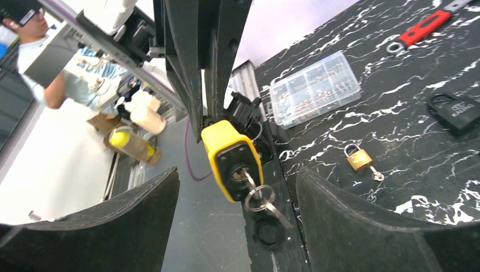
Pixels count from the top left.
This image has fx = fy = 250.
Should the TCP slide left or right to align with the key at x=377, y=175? right
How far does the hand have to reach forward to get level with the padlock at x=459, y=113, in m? approximately 0.202 m
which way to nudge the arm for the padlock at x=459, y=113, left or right right
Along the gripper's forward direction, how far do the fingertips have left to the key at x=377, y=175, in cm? approximately 14.9 cm
